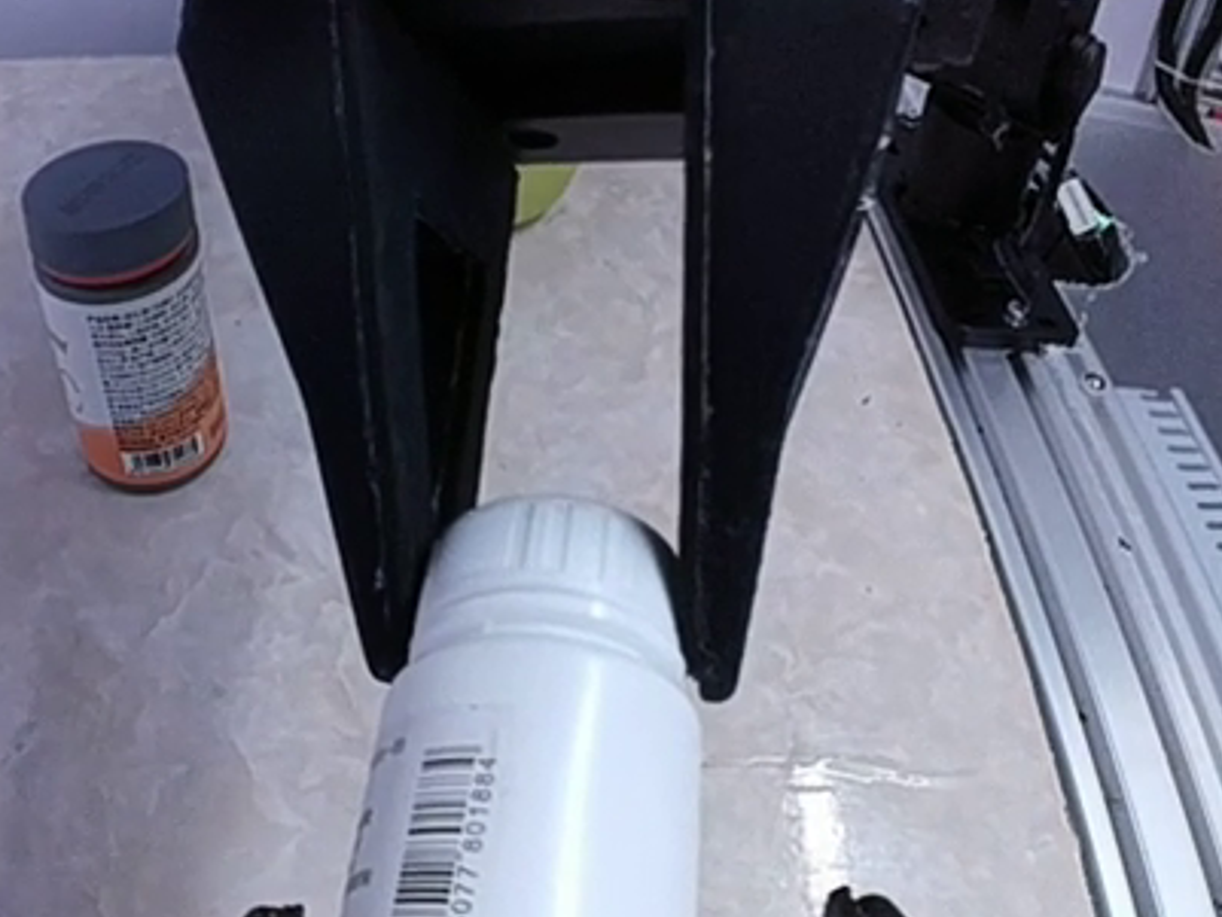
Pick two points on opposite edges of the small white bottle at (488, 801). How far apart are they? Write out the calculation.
Physical size ≈ 3.0 cm
Edge pixels: (365, 796), (697, 812)
Apparent size = √((697 − 365)² + (812 − 796)²) = 332 px
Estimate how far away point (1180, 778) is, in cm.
29.5
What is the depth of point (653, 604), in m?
0.105
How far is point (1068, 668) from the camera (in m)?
0.329
